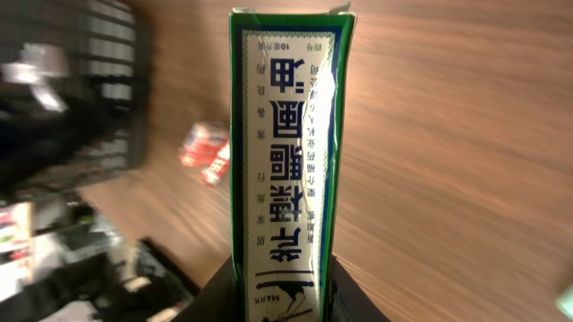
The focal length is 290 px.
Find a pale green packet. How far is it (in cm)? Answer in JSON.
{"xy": [289, 47], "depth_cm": 6.9}
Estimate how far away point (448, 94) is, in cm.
27.6
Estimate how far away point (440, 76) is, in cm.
27.8
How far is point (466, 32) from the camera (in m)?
0.26
